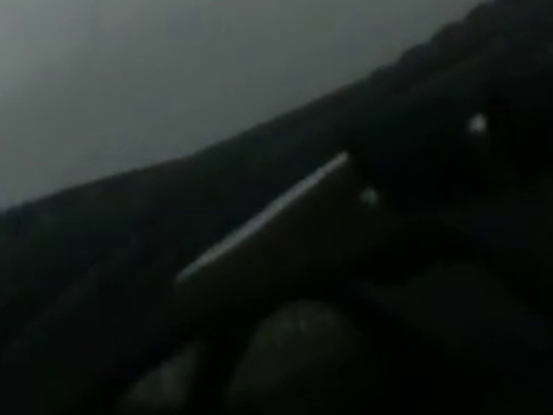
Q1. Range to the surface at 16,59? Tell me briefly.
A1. 7.5 inches, roughly.

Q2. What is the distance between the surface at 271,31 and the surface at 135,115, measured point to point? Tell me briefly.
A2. 1.0 inches or so.

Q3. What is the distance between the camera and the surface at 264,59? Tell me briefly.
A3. The surface at 264,59 sits about 7.8 inches away.

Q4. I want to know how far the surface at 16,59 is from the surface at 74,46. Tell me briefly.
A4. Around 0.3 inches, point to point.

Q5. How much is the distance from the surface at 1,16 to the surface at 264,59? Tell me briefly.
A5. ~1.6 inches

